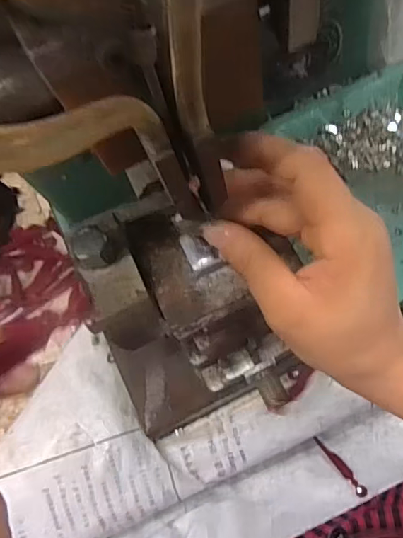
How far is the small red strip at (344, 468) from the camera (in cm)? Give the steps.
Edge pixels: (315, 437), (365, 497)
Real span ≈ 7.9 cm
Apparent span = sqrt((365 - 315)^2 + (497 - 437)^2) = 78 px
Focal length ≈ 490 px
Distance = focal length * real span / apparent span = 490 * 7.9 / 78 = 49.6 cm
